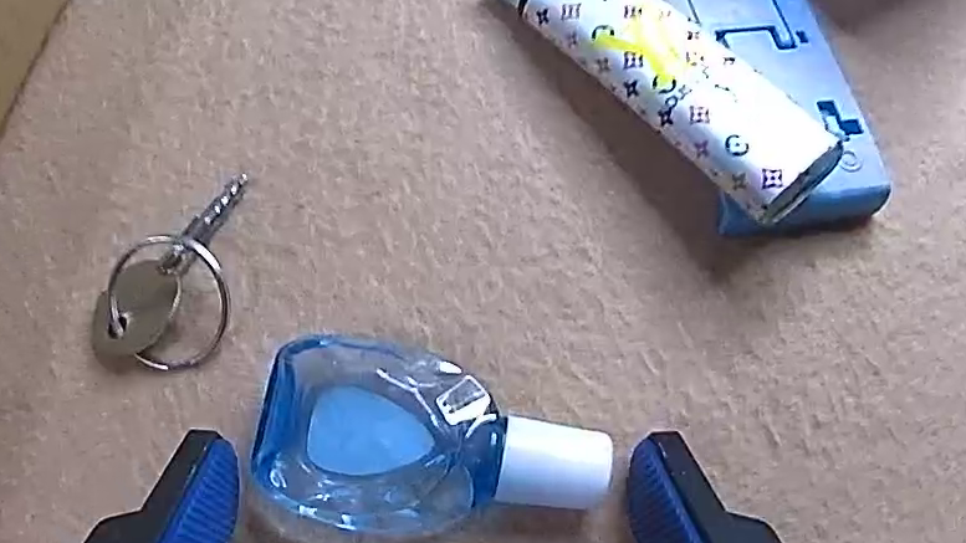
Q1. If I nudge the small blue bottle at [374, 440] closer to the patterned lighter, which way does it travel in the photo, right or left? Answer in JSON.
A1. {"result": "right"}

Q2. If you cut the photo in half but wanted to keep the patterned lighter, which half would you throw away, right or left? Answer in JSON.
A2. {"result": "left"}

